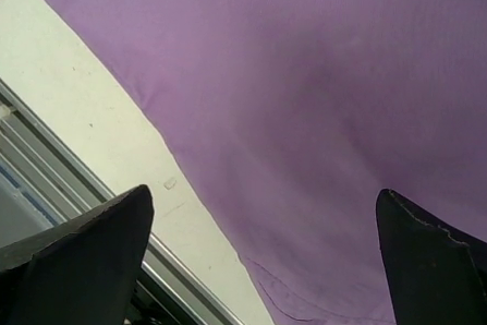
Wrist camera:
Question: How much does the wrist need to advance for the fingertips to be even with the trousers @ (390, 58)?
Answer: 3.6cm

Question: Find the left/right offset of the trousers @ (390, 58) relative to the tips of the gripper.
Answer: right 4.4cm

